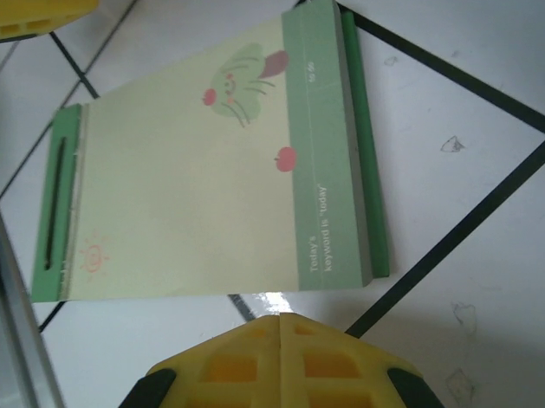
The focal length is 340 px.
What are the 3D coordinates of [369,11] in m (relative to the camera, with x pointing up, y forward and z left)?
(0.067, 0.118, -0.034)

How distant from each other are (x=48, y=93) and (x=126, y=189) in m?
0.13

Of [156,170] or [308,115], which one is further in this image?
[156,170]

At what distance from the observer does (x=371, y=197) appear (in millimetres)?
102

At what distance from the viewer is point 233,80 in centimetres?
11.9

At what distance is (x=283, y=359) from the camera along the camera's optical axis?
66mm

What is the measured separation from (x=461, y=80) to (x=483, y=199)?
3.6cm

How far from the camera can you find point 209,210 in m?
0.12

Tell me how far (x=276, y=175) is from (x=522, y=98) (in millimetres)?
70

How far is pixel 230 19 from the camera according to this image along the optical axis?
15.0 cm

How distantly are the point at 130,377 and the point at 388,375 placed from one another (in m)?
0.12

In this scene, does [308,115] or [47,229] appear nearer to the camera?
[308,115]

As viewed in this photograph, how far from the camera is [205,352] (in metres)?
0.07

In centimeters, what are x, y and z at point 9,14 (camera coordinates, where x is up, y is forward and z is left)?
(7.9, 14.3, 11.0)

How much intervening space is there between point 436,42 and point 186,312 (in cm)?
12.5

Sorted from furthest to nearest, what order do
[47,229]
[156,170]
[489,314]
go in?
[47,229] → [156,170] → [489,314]

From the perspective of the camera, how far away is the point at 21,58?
0.791 ft

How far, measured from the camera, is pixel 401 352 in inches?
3.64

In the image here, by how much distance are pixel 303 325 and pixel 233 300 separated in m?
0.04

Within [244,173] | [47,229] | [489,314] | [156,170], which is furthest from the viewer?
[47,229]

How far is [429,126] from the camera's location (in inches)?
3.97

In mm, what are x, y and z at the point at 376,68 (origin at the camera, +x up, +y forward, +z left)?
(44, 113, -34)

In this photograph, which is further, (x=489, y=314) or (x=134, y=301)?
(x=134, y=301)
